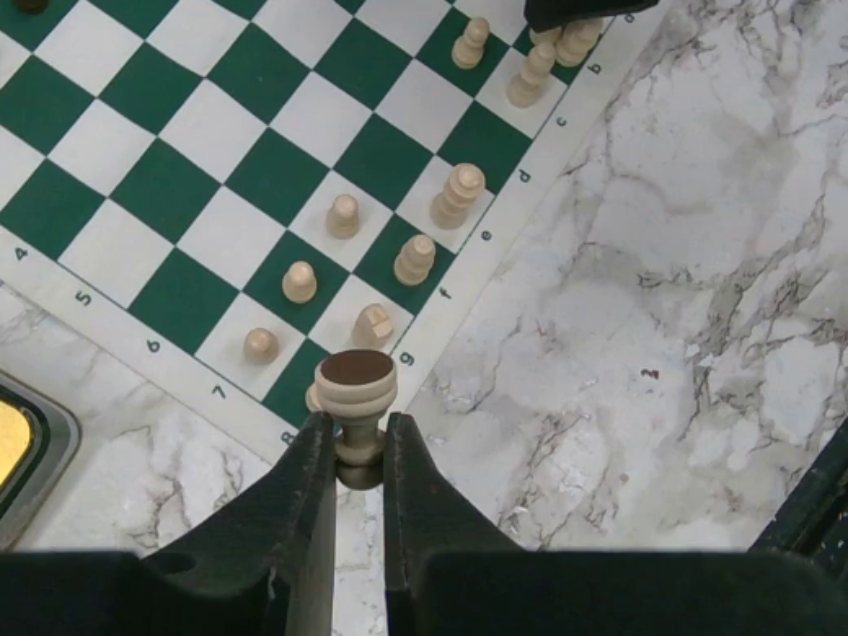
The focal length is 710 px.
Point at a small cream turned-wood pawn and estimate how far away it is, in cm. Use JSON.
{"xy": [465, 54], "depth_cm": 35.4}
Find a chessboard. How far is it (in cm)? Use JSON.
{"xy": [225, 87], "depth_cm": 34.2}
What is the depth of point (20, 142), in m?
0.325
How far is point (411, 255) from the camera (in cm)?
30.8
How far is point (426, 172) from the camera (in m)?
0.349
